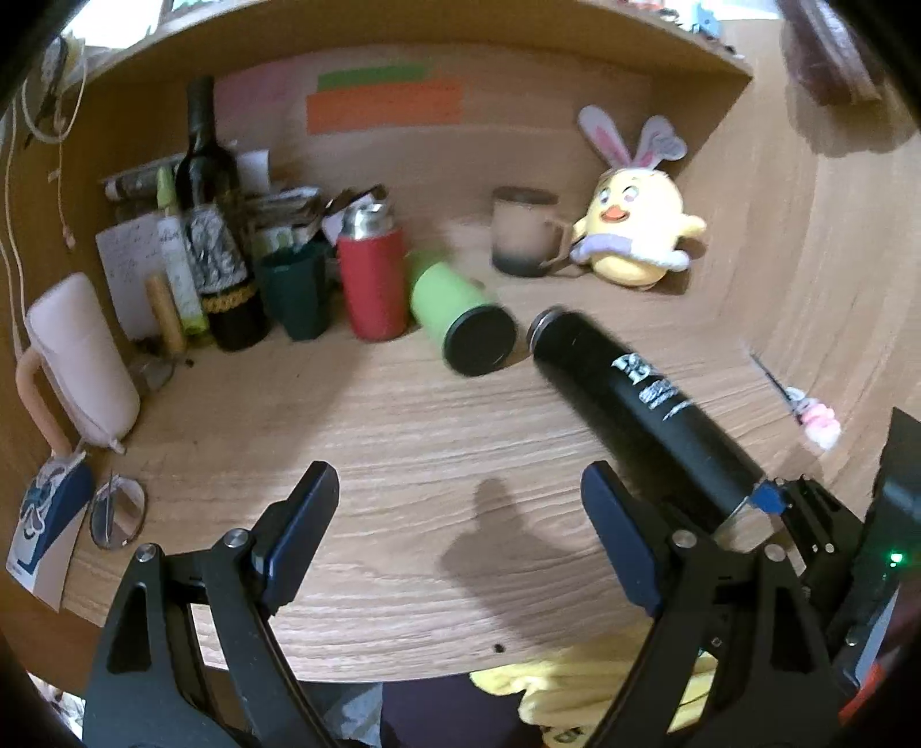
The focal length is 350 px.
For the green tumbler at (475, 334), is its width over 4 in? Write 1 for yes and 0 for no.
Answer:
0
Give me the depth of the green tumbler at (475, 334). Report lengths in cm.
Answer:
Looks like 27.3 cm.
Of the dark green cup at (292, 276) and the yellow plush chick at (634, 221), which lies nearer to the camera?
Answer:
The dark green cup, it seems.
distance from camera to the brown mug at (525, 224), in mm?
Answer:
418 mm or so.
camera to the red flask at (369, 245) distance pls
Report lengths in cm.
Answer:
It's about 27.8 cm away.
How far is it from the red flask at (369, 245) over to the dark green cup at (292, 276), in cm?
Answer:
Straight line: 7.9 cm.
